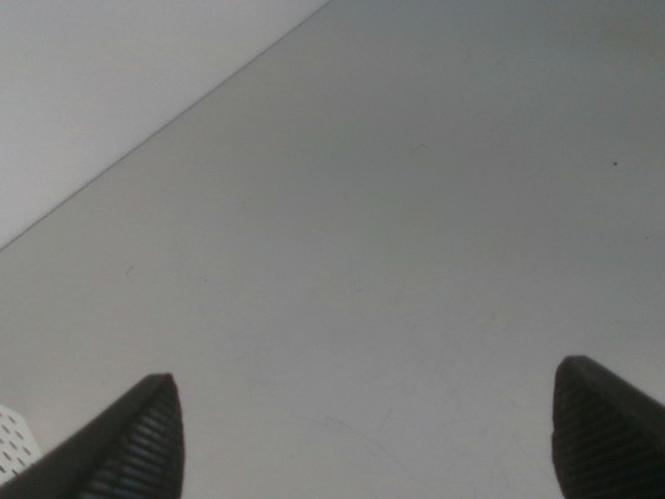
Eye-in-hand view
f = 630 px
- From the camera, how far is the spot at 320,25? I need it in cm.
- 66.2 centimeters
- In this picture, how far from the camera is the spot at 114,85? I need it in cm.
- 57.9 centimeters
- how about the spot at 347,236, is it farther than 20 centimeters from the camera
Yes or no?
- yes
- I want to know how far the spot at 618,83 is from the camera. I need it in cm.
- 52.4 centimeters
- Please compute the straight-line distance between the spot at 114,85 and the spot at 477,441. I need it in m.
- 0.435 meters
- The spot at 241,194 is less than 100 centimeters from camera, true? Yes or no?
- yes
